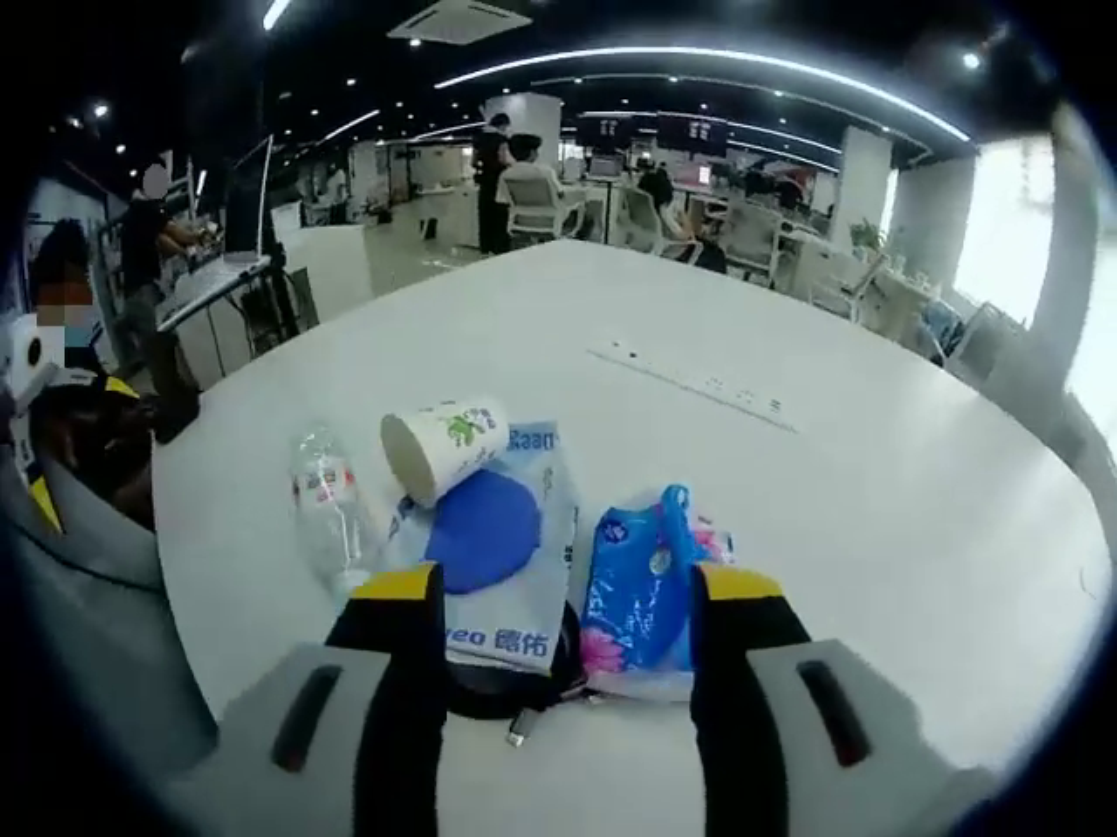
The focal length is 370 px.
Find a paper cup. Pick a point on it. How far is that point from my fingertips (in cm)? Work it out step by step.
Where the fingertips would meet: pixel (596, 559), depth ≈ 12.8 cm
Paper cup: pixel (444, 445), depth ≈ 23.3 cm
Ahead = object depth − fingertip depth = 23.3 − 12.8 = 10.5 cm
Right of the fingertips ≈ -9.1 cm
Down from the fingertips ≈ -3.2 cm
Distance = √(ahead² + right² + down²) = √(10.5² + (-9.1)² + (-3.2)²) = 14.3 cm
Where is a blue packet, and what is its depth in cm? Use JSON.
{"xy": [643, 585], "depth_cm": 20.6}
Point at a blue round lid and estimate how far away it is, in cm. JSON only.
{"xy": [494, 555], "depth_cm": 21.7}
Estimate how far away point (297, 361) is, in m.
0.453
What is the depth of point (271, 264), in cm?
49.8
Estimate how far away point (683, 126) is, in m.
2.260
